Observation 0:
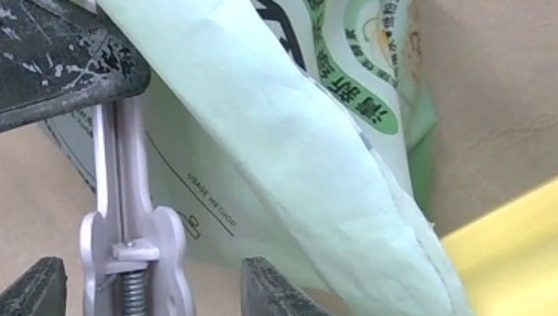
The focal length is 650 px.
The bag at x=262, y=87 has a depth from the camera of 115mm.
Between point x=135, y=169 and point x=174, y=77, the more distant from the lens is point x=135, y=169.
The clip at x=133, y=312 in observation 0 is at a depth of 144mm.
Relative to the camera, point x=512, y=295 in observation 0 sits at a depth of 200mm.
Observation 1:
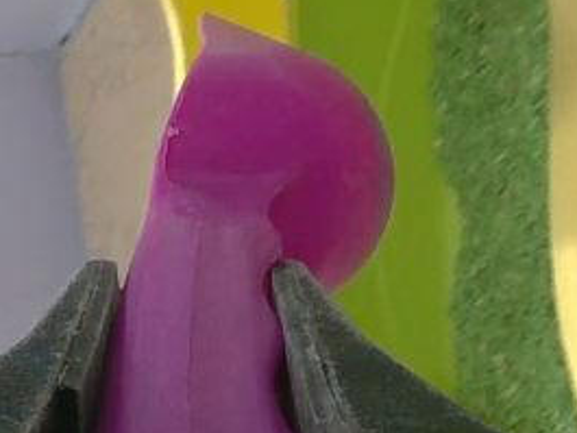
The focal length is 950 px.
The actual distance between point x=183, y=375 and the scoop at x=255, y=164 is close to 71mm.
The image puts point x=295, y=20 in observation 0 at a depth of 187mm.
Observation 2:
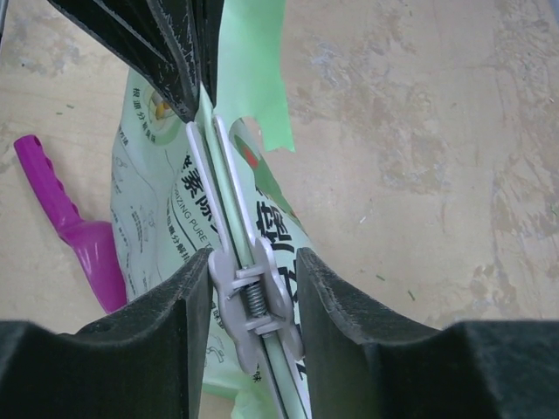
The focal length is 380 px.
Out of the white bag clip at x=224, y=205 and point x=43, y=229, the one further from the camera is point x=43, y=229.
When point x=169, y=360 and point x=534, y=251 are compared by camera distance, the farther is point x=534, y=251.
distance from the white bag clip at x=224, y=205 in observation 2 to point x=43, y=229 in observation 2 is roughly 274mm
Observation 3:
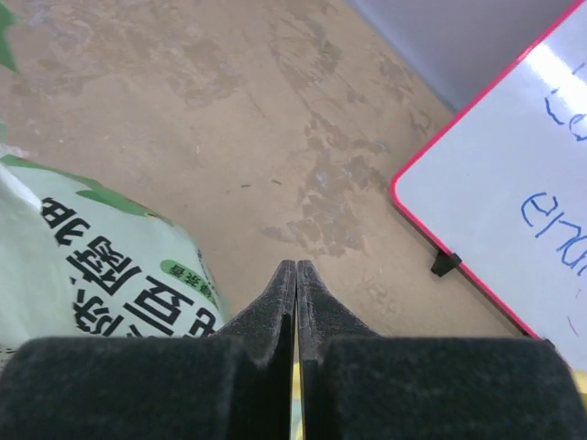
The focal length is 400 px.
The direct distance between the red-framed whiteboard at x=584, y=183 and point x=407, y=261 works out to 195mm.
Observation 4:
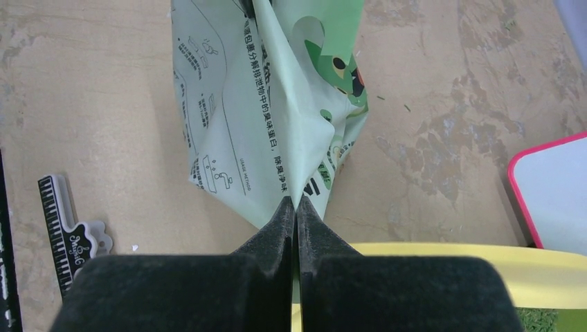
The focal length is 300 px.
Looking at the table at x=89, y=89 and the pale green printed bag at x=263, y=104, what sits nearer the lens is the pale green printed bag.
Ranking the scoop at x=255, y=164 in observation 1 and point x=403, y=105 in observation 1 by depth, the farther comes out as point x=403, y=105 in observation 1.
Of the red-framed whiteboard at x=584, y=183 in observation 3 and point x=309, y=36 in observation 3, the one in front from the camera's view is the red-framed whiteboard at x=584, y=183 in observation 3.
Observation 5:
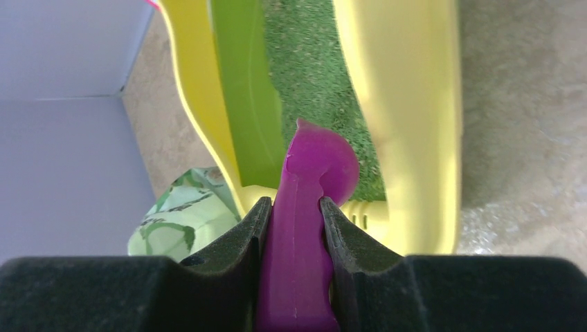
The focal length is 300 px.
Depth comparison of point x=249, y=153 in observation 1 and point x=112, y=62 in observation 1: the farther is point x=112, y=62 in observation 1.
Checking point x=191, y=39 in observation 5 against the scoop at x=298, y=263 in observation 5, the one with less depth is the scoop at x=298, y=263 in observation 5.
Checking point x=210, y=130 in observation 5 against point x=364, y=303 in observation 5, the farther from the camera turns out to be point x=210, y=130 in observation 5.
